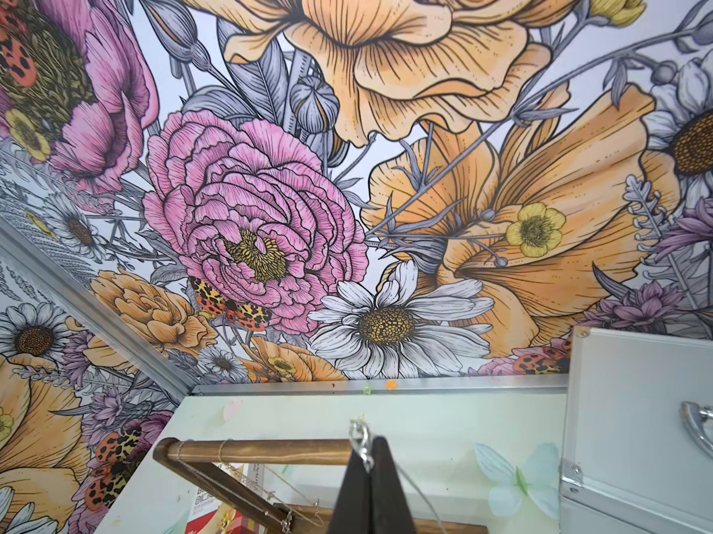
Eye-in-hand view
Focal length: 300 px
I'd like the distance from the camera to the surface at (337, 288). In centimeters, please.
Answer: About 46.6 centimeters from the camera.
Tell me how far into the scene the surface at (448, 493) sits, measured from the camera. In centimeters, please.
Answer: Depth: 38.9 centimeters.
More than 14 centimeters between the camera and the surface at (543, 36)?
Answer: Yes.
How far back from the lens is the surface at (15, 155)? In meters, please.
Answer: I'd say 0.474 meters.
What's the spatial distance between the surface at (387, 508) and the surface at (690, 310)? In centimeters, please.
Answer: Looks like 48.3 centimeters.
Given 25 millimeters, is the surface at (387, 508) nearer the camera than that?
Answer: No.
